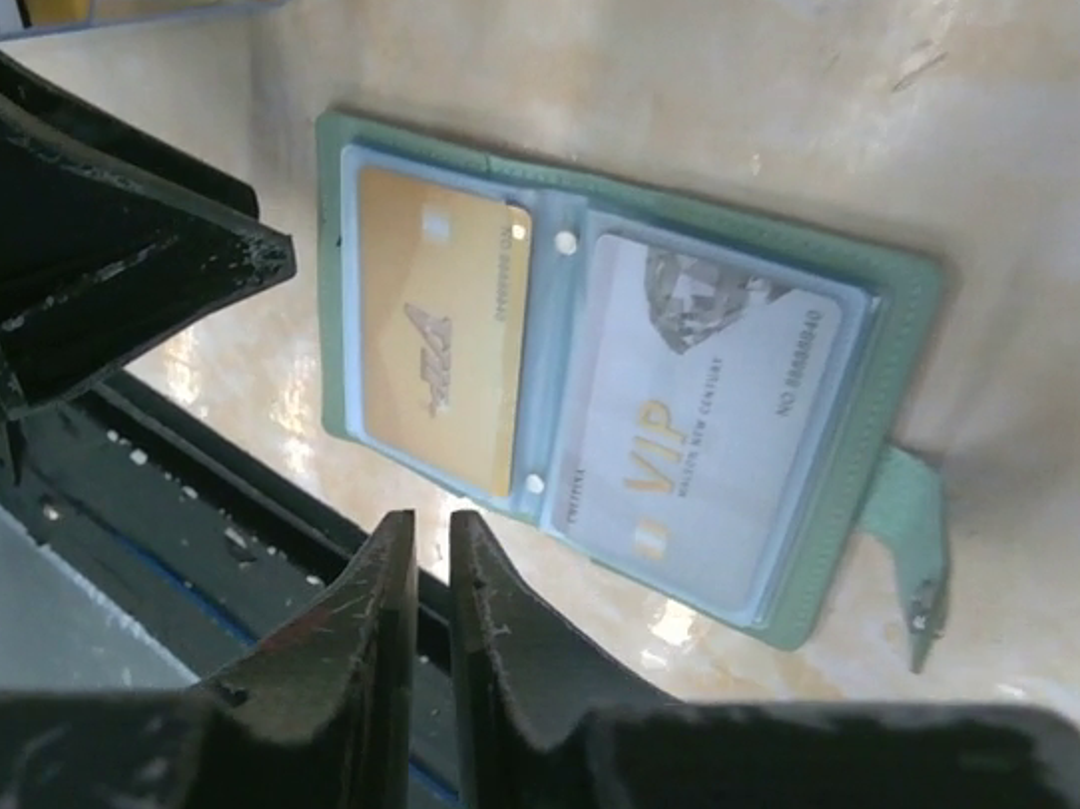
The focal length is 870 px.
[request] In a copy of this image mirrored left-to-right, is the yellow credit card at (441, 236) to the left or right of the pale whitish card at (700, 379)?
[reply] right
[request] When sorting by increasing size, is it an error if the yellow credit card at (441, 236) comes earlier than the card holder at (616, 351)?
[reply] no
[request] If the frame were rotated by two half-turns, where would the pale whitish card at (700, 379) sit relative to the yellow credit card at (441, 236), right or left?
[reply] right
